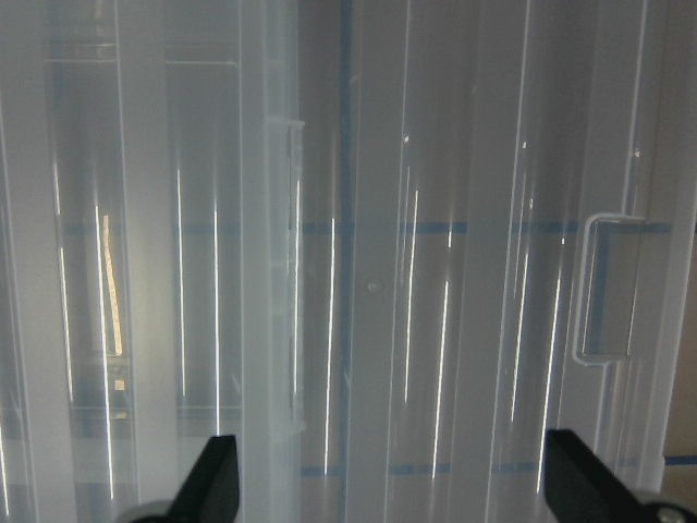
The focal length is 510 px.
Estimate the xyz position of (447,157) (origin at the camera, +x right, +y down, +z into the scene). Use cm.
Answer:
(8.5, -9.2, 44.9)

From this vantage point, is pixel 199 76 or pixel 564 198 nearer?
pixel 199 76

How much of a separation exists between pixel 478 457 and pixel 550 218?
24.4 cm

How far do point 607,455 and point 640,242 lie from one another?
0.218 meters

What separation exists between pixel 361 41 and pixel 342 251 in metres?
0.180

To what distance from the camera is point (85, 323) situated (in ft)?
1.480

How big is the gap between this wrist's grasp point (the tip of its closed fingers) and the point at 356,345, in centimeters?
31.7

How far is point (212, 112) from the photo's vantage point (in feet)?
1.402

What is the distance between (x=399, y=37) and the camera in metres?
0.429

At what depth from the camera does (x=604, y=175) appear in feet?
1.505

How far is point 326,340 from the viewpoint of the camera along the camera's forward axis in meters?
0.474

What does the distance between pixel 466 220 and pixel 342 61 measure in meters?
0.176

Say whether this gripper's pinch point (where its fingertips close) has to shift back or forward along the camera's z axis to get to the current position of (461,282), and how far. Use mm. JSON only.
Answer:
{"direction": "forward", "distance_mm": 310}

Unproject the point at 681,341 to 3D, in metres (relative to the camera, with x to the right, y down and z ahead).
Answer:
(0.322, 0.078, 0.491)

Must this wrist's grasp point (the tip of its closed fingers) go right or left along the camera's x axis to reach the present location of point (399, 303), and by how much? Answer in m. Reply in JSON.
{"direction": "right", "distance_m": 0.033}

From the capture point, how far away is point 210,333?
1.506 ft

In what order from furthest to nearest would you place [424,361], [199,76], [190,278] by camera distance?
1. [424,361]
2. [190,278]
3. [199,76]

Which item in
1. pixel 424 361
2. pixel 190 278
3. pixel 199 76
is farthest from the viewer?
pixel 424 361

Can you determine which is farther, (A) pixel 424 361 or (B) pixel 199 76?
(A) pixel 424 361

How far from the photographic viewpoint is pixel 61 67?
1.356 ft

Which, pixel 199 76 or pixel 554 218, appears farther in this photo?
pixel 554 218

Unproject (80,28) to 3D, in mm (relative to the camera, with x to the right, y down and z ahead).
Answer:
(-220, -189, 409)

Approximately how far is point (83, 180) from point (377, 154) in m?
0.253

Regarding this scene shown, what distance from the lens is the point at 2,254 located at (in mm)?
435

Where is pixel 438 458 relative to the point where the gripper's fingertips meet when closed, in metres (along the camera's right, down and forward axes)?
(0.075, 0.137, 0.342)

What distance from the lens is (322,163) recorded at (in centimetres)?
44.5

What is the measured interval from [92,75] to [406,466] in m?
0.455
